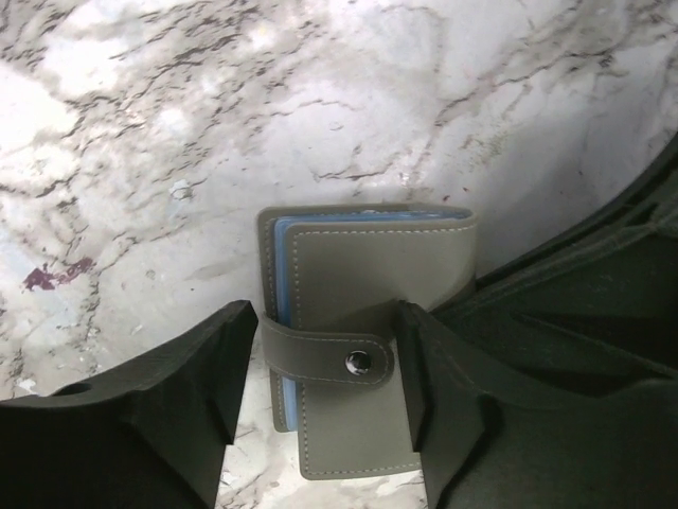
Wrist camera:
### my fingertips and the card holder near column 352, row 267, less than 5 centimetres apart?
yes

